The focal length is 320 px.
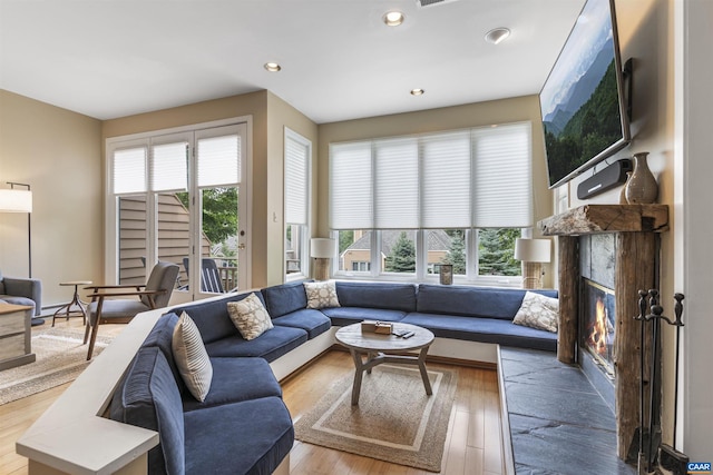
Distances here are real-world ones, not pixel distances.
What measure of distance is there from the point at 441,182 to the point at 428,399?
106 inches

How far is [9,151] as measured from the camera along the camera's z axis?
4.01 meters

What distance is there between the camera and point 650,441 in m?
1.29

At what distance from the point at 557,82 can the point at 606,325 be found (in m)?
1.57

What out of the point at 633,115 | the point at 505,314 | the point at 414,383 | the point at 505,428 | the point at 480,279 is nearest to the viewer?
the point at 633,115

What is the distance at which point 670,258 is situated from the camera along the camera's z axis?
1.28 m

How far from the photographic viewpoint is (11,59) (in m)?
3.21

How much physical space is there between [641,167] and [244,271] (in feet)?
11.9

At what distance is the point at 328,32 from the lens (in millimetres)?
2668

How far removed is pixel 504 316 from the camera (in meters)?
3.50

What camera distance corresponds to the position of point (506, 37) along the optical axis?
8.96 ft

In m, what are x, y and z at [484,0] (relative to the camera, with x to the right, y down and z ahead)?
(0.92, -1.71, 2.31)

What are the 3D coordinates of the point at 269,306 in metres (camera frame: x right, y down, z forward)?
(-0.94, 0.74, 3.44)

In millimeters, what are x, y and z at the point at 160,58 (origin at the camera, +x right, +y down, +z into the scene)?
(-1886, -1731, 3102)

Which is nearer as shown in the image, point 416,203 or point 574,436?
point 574,436

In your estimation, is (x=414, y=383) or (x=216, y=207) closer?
(x=414, y=383)

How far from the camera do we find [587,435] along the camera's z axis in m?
1.57

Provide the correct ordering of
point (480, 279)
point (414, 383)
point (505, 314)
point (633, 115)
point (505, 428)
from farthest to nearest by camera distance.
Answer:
point (480, 279), point (505, 314), point (414, 383), point (505, 428), point (633, 115)

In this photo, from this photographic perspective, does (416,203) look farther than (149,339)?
Yes

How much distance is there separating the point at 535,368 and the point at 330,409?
5.15 ft

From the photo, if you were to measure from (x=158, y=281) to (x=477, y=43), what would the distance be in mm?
4039

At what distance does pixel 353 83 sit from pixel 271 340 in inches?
111

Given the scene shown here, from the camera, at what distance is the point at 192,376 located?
172cm
